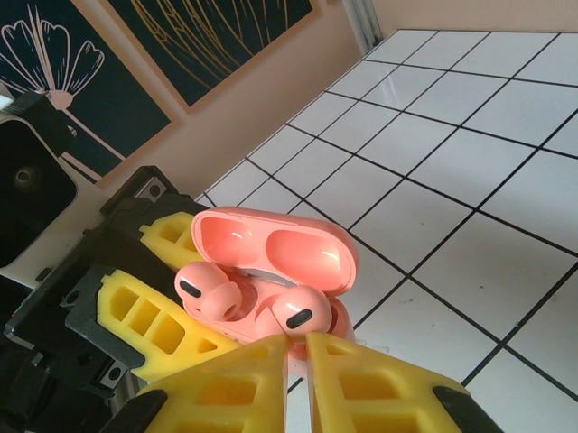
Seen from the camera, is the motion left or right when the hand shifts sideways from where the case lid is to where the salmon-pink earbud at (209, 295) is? Left
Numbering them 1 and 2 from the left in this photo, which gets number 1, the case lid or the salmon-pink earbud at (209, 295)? The salmon-pink earbud
